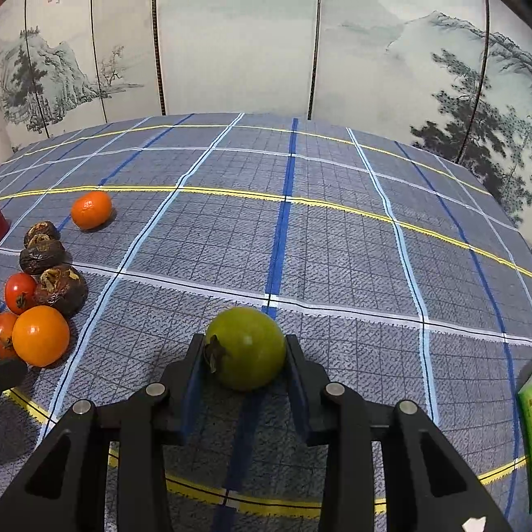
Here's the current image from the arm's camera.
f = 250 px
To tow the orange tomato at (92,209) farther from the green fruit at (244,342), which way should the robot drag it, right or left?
left
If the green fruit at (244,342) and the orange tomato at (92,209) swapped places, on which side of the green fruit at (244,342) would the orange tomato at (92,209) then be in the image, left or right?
right
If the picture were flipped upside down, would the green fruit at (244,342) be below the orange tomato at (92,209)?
no
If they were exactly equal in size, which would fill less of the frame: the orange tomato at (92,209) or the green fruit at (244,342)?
the orange tomato
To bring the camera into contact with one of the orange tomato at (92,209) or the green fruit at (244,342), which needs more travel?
the orange tomato
